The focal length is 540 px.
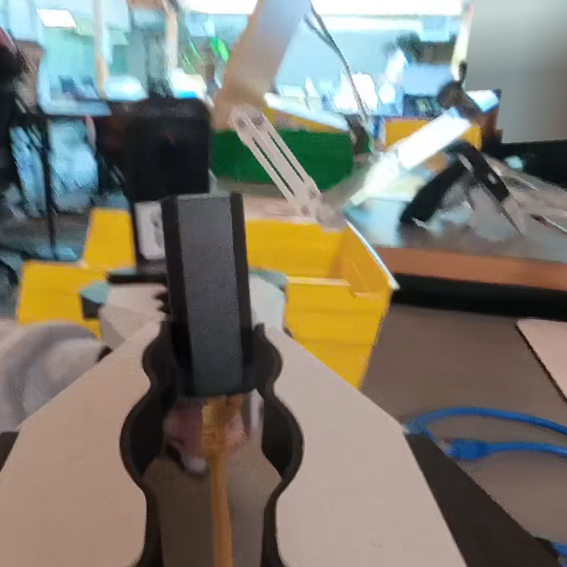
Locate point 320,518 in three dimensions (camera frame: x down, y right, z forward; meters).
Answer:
(0.035, 0.005, 0.075)

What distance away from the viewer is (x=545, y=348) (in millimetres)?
591

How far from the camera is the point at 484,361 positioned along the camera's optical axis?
555 millimetres

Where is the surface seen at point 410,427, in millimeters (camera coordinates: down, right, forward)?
(113, 94, 410)

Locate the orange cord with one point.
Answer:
(220, 533)

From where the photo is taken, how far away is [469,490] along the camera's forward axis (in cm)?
8.3

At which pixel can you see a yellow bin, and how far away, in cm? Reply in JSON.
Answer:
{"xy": [324, 288], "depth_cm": 41.6}

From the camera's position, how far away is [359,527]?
74mm

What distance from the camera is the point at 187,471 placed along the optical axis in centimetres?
33.5

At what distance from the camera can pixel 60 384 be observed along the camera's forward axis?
12.34 inches

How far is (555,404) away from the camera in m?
0.48

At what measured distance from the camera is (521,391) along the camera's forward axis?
50.0cm
